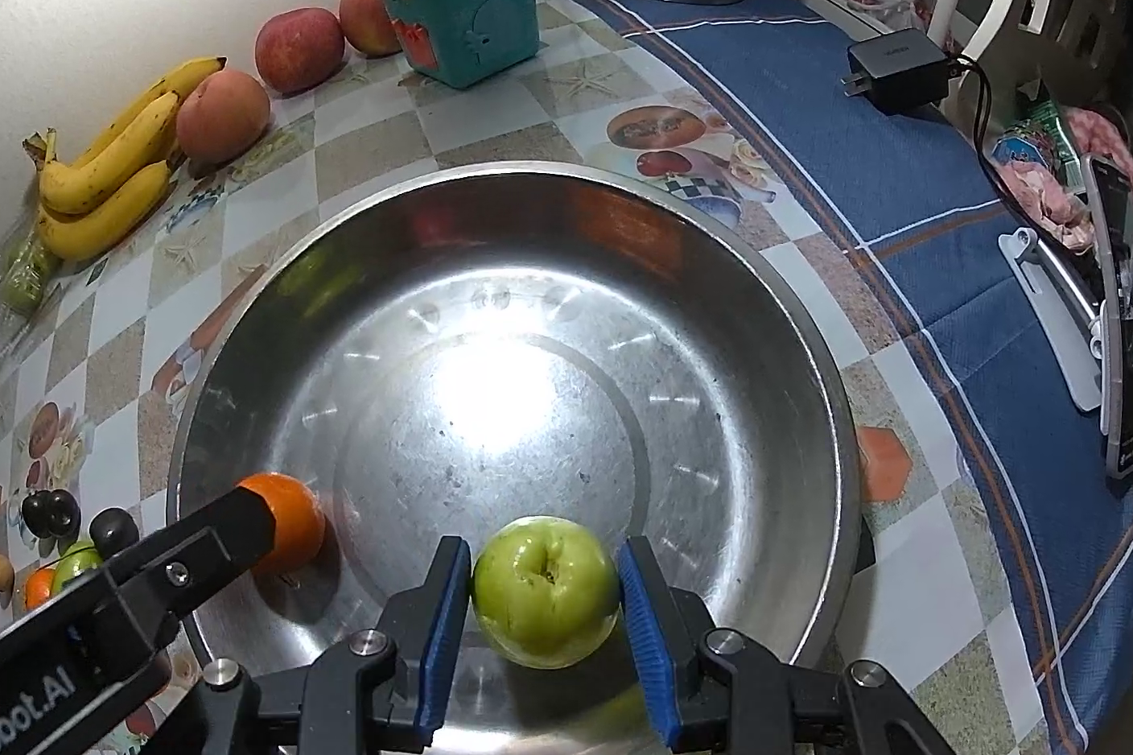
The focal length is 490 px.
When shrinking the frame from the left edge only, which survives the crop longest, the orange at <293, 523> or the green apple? The green apple
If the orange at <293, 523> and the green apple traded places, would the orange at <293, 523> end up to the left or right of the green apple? Right
